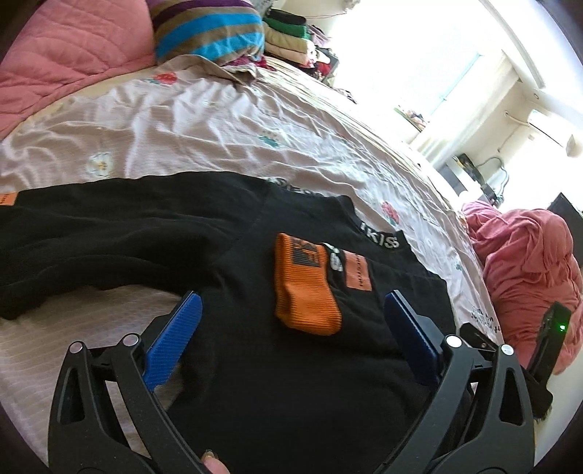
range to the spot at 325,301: 17.8 centimeters
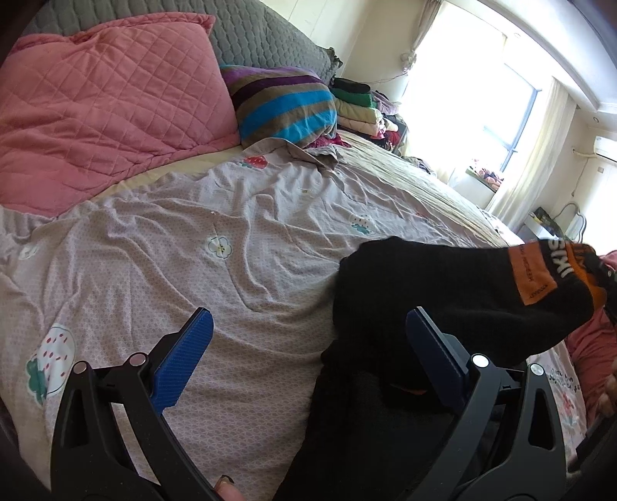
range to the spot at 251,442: 11.1 centimeters
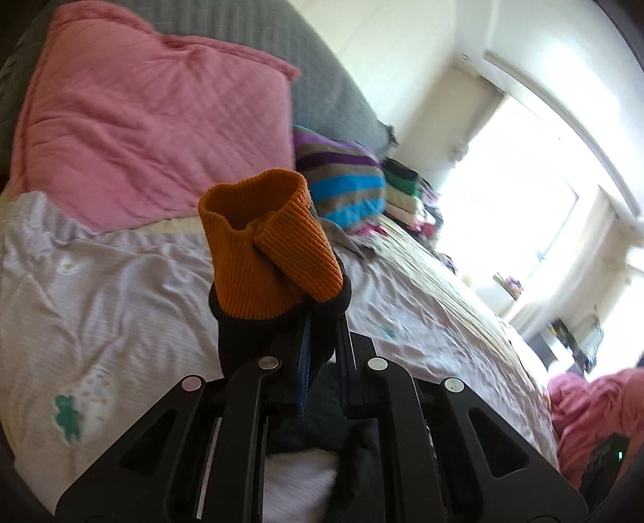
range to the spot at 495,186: 225.0 centimeters
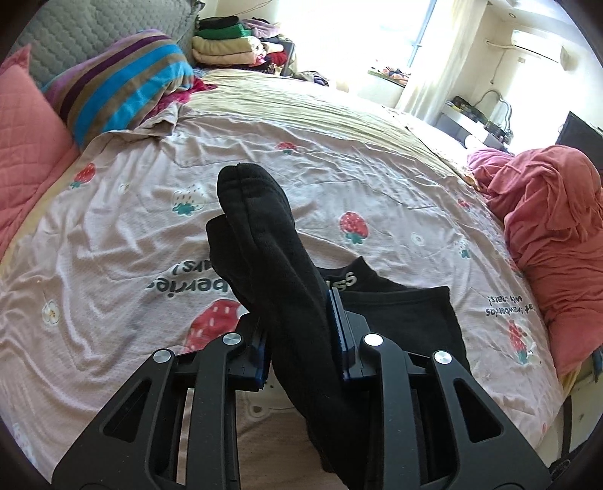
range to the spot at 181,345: 20.0 centimeters
